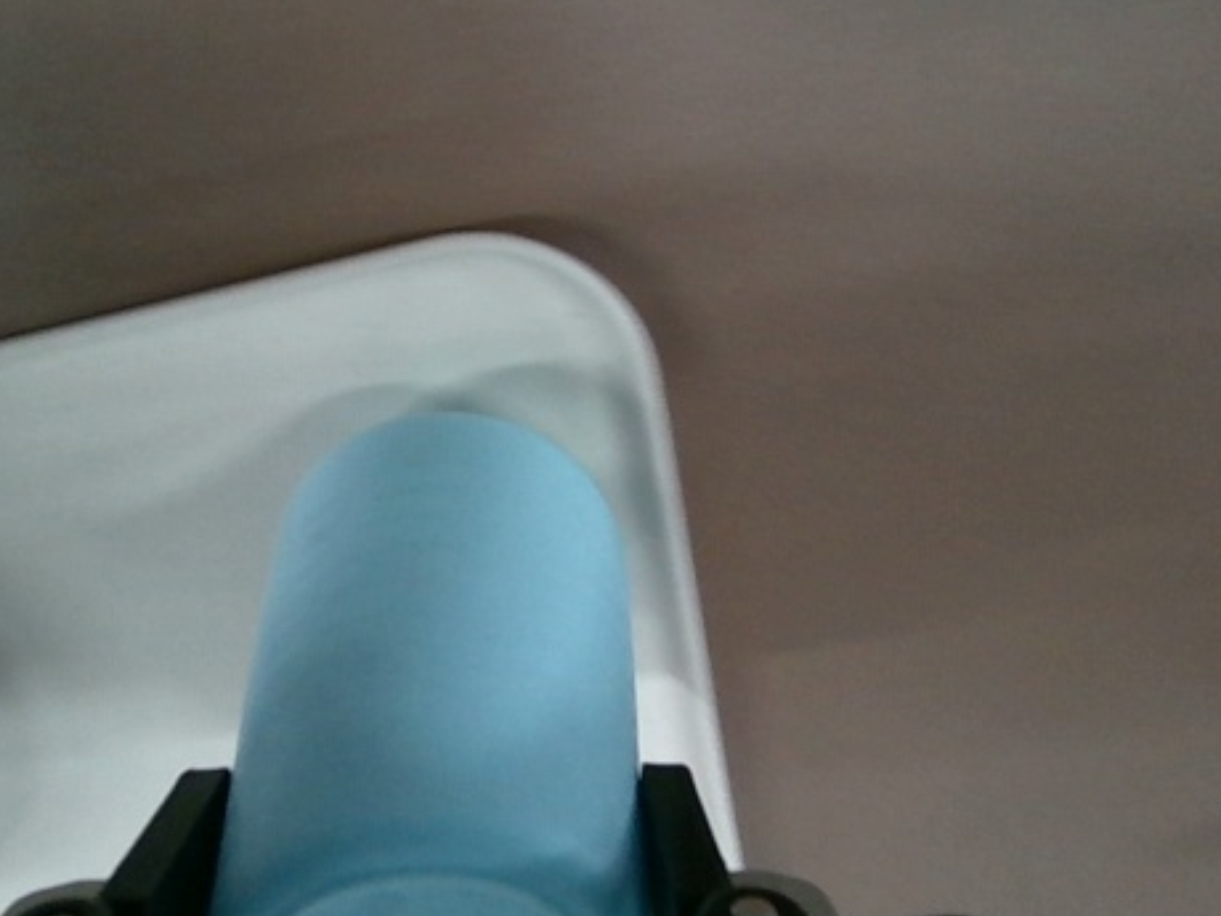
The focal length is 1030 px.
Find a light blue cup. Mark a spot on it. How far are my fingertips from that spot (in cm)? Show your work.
Where the fingertips would meet: pixel (437, 812), depth: about 16.4 cm
Light blue cup: pixel (431, 869), depth: about 11.4 cm
Forward = object depth - fingertip depth = 11.4 - 16.4 = -5.0 cm
Right of the fingertips: about 0.2 cm
Down from the fingertips: about -1.3 cm
Straight-line distance = sqrt(forward^2 + right^2 + down^2) = sqrt((-5.0)^2 + 0.2^2 + (-1.3)^2) = 5.2 cm
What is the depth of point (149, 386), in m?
0.208
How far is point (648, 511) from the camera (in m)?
0.225
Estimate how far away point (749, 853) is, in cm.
27.5
